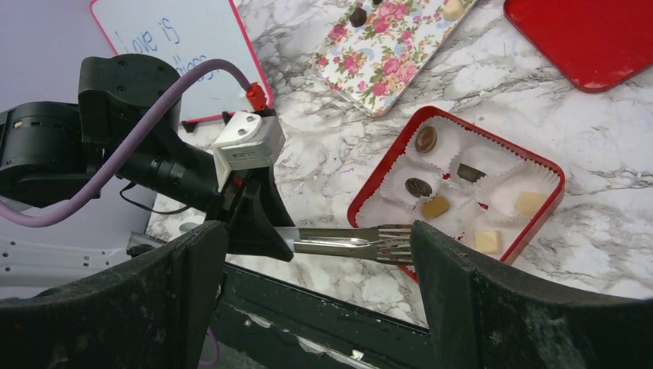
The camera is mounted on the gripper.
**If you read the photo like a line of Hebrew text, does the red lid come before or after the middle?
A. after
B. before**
B. before

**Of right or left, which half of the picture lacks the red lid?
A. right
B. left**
B. left

